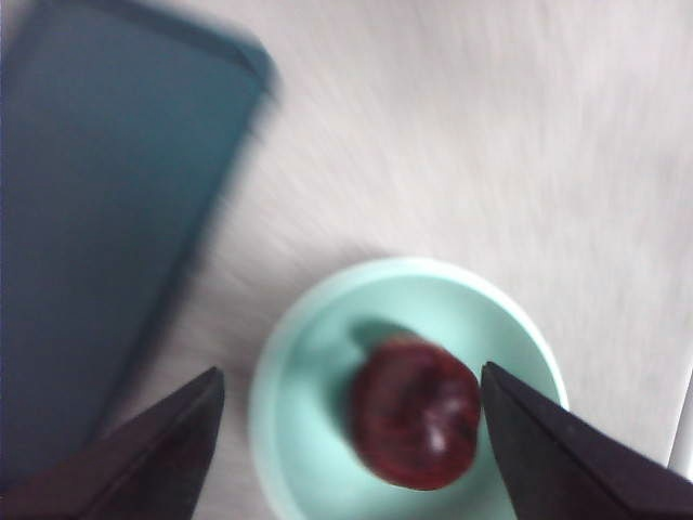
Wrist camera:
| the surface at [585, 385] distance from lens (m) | 0.25 |
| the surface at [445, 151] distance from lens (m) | 0.28 |
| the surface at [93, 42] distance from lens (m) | 0.29 |
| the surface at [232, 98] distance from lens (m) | 0.28 |
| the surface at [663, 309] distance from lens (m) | 0.25 |
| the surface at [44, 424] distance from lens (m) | 0.24 |
